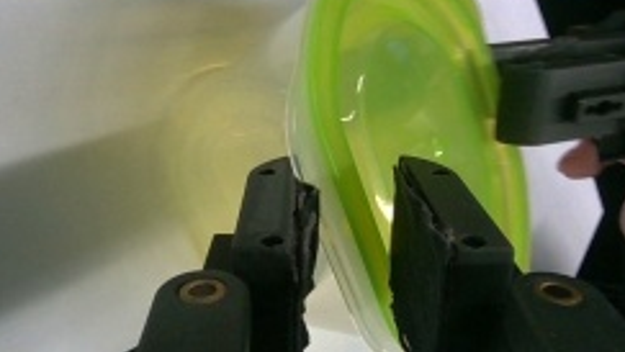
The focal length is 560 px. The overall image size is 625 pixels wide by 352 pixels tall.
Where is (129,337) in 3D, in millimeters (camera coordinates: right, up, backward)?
(-42, -37, -127)

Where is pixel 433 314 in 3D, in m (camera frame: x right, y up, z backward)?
(0.017, -0.020, -0.079)

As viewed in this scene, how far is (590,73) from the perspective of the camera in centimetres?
17.3

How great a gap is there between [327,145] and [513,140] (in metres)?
0.098

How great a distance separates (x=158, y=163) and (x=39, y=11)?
45 mm

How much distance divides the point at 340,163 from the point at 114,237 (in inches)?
2.43

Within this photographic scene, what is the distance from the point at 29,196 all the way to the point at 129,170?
0.026 meters

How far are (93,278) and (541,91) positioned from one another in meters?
0.135

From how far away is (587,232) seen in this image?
451mm

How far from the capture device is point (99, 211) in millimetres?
128

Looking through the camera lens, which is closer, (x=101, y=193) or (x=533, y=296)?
(x=533, y=296)

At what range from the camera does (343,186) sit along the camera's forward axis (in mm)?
101

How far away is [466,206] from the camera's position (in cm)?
8.7

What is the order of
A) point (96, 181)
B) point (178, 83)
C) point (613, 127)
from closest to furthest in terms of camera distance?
point (96, 181)
point (178, 83)
point (613, 127)

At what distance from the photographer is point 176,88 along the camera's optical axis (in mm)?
155

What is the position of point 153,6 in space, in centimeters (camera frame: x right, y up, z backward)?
(-4.5, 4.7, -15.5)

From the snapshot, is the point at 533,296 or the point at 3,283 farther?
the point at 3,283

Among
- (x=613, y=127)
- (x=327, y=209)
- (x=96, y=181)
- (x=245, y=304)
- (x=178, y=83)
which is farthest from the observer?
(x=613, y=127)

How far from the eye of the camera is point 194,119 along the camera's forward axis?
0.158 meters

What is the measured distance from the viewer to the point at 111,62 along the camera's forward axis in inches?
5.53

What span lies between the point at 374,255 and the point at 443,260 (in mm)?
30

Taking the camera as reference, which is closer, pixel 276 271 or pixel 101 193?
pixel 276 271

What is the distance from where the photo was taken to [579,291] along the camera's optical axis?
0.233ft
